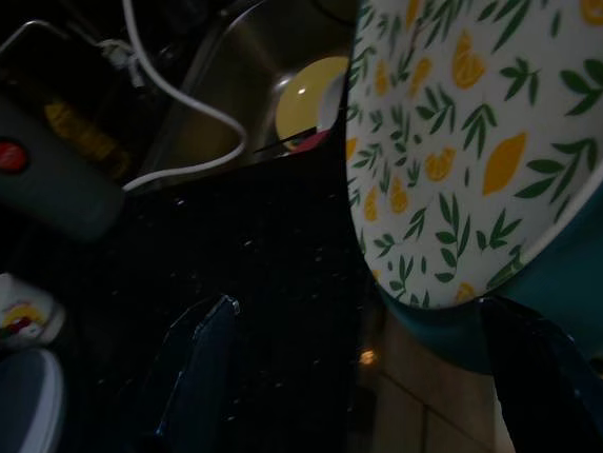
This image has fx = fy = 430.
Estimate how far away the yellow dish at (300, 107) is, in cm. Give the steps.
Real span ≈ 19.1 cm
Opposite edges: (283, 138), (327, 58)
Span in the image = √((327 - 283)² + (138 - 58)²) = 91 px
Depth = focal length × real span / span in the image = 430 × 19.1 / 91 = 90.3 cm
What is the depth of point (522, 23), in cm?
12.7
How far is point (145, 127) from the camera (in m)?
0.76
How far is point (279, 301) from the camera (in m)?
0.39
